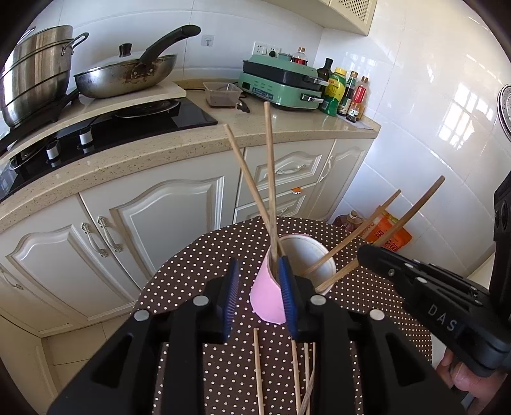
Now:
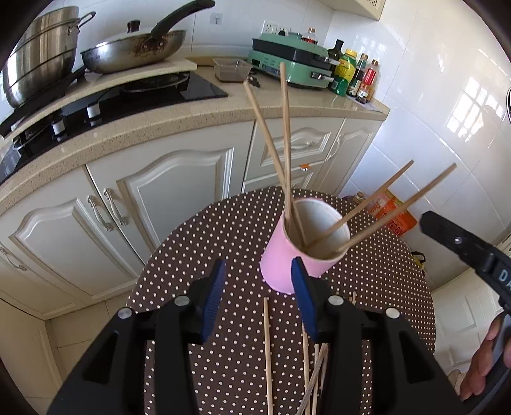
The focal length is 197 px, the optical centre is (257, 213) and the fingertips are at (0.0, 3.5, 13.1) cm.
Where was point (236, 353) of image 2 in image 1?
[228, 381]
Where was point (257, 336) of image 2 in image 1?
[248, 365]
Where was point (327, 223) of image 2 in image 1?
[313, 257]
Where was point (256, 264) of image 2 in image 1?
[246, 296]
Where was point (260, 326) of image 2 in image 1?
[250, 355]
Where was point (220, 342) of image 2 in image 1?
[213, 370]
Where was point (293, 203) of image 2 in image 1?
[278, 242]
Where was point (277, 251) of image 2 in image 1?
[266, 283]
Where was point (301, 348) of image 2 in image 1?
[291, 375]
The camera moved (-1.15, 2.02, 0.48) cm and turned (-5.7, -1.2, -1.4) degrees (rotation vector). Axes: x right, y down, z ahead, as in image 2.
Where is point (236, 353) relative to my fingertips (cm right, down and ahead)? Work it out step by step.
Match in image 1: (228, 381)
Lens distortion: too large to triangulate
Depth by eye ~ 19.5 cm
Right of the camera ~ -2.6 cm
Down from the camera ~ 17.1 cm
Offset = (right, down, depth) - fingertips = (-2.6, 17.1, 19.5) - (0.0, 3.5, 13.1) = (-2.6, 13.6, 6.4) cm
Would the fingertips close on that exact spot? no
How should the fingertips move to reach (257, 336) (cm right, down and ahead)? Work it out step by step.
Match in image 1: (248, 365)
Lens distortion: too large to triangulate
Depth by eye ~ 21.3 cm
Right of the camera ~ 0.0 cm
Down from the camera ~ 15.5 cm
Offset = (right, down, depth) - fingertips = (0.0, 15.5, 21.3) - (0.0, 3.5, 13.1) = (0.0, 12.0, 8.2) cm
Would the fingertips close on that exact spot? no
